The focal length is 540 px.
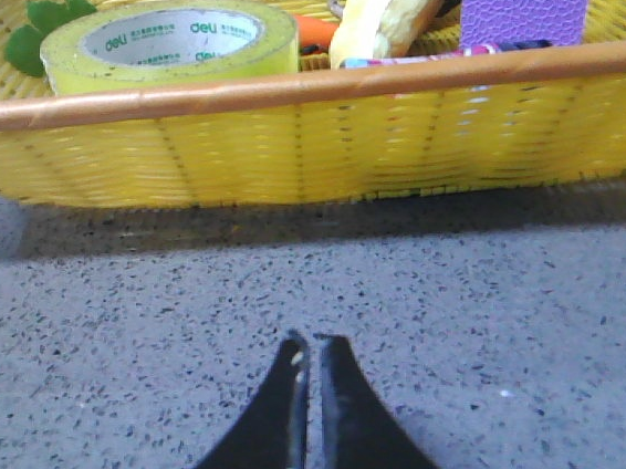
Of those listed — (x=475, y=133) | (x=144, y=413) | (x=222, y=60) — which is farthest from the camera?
(x=222, y=60)

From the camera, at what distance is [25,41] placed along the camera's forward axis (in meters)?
0.284

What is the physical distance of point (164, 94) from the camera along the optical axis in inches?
6.40

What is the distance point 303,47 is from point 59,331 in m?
0.217

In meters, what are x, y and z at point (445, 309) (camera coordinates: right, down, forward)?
(0.045, 0.025, 0.185)

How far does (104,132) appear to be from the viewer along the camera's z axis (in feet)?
0.565

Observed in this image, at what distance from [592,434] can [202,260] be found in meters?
0.139

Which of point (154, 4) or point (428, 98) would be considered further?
point (154, 4)

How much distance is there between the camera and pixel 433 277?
19.7 centimetres

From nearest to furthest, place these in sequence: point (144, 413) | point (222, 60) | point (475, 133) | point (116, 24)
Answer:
point (144, 413) → point (475, 133) → point (222, 60) → point (116, 24)

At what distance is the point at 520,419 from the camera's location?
15.3 centimetres

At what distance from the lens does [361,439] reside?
0.253ft

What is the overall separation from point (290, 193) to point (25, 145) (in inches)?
3.69

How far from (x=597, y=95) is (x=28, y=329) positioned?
20.2 centimetres

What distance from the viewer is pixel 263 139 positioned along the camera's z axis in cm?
18.2

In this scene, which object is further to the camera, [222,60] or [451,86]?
[222,60]

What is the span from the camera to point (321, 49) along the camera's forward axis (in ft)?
1.064

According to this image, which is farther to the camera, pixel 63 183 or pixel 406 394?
pixel 63 183

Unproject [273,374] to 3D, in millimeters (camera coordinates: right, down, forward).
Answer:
(-7, 25, 96)

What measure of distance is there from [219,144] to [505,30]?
0.183 m

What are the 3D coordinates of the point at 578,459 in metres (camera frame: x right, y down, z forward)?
(0.069, 0.059, 0.143)

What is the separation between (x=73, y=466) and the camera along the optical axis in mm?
145
